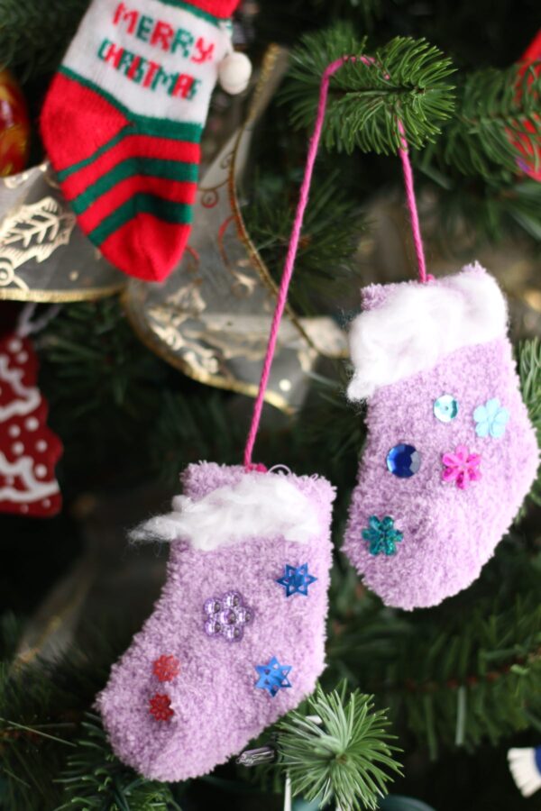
camera to the sequin decoration located at (226, 616) distance pls
In inches, please. -> ~12.8 inches
How much is the distance from the pink hanging string located at (295, 240) to the purple knitted sock ornament located at (227, 601)? In inches, please. -> ~4.1 inches
Report the depth value at the white fluffy cuff located at (236, 514). In inches, please. -> ~12.8 inches
